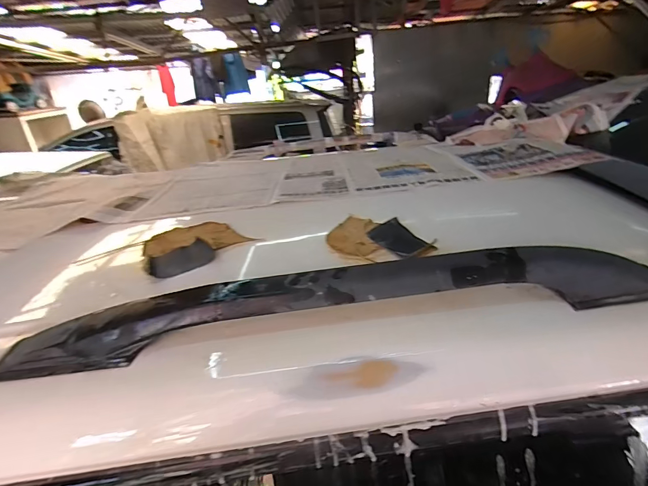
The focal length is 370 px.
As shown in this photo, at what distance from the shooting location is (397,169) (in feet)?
3.173

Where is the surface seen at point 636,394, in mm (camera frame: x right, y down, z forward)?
(358, 174, 391)

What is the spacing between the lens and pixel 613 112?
3.609 feet

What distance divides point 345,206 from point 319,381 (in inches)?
17.15

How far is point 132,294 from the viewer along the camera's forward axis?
1.932ft

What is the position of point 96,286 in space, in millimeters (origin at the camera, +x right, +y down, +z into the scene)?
(-341, 65, 593)

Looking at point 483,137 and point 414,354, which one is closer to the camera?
point 414,354

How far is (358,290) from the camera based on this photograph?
44.7 centimetres

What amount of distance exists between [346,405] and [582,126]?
1.113 meters

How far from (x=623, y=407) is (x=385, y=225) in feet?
1.335

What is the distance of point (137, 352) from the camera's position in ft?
1.509

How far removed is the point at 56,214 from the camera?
3.534 ft

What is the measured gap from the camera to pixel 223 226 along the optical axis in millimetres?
725

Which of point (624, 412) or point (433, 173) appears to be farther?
point (433, 173)

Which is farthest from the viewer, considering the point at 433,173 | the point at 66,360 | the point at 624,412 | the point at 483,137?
the point at 483,137

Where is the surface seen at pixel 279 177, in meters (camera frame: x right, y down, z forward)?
(-0.121, -0.183, 1.041)

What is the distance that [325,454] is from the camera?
15.74 inches

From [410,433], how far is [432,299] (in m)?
0.170

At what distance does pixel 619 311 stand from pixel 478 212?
31.2 centimetres

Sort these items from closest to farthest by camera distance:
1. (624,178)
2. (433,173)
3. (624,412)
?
(624,412) → (624,178) → (433,173)

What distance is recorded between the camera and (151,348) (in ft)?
1.510

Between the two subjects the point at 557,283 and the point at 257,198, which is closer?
the point at 557,283

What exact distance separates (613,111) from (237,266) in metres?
1.266
